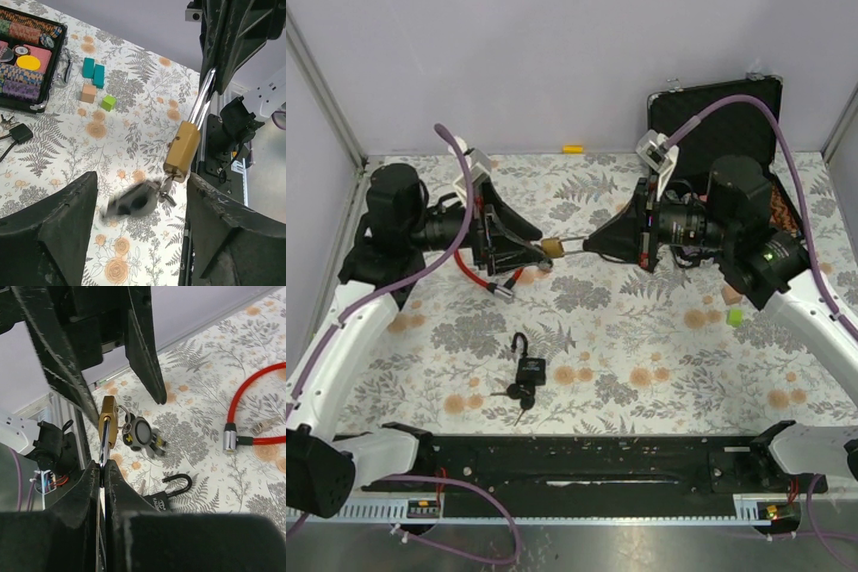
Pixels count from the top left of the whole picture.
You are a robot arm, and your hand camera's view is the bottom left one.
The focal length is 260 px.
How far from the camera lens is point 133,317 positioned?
201 millimetres

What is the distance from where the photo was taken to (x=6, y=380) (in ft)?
2.426

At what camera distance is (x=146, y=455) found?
1.897 ft

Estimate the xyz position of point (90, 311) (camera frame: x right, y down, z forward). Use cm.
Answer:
(-4.4, -9.8, 21.0)

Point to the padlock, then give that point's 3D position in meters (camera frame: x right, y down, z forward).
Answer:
[107,414], at (-0.024, -0.010, 0.168)

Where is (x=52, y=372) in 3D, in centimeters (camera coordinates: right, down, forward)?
(-7.8, -4.9, 21.5)

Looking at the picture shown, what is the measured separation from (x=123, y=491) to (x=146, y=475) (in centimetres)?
46.5

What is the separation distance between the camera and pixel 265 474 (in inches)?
18.87

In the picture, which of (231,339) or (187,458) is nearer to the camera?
(187,458)

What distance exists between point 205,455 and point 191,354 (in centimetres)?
29.3

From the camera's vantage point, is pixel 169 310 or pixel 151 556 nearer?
pixel 151 556

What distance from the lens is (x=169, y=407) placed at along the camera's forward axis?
627 millimetres

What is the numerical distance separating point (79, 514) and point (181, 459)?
48.8cm

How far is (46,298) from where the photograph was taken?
0.560 feet

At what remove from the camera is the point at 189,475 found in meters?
0.522

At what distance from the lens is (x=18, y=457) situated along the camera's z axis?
2.363 ft

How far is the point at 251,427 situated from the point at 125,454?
263 millimetres
